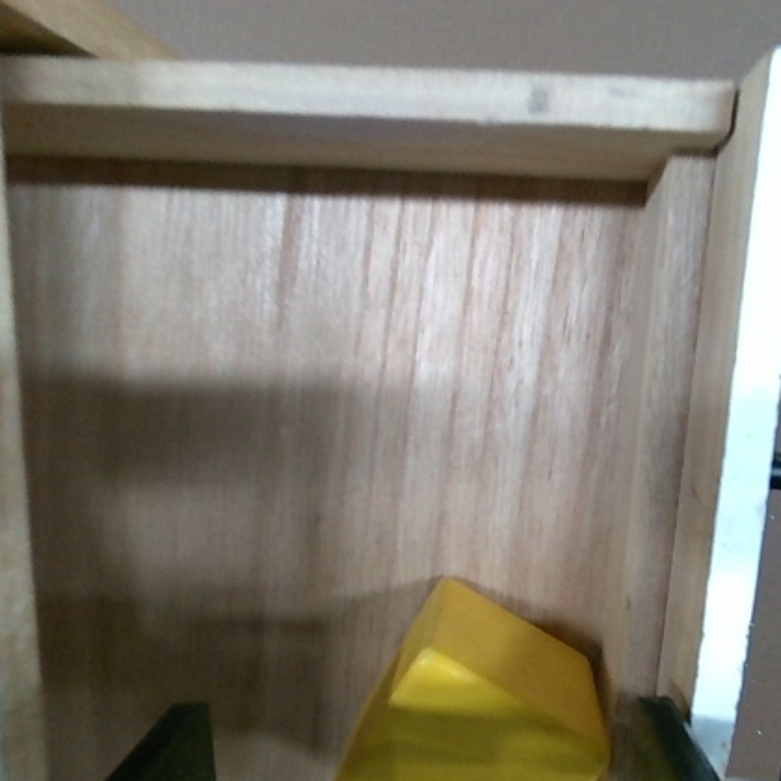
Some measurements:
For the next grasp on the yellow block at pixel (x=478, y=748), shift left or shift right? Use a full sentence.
In this image, the yellow block at pixel (x=478, y=748) sits on the gripper's right.
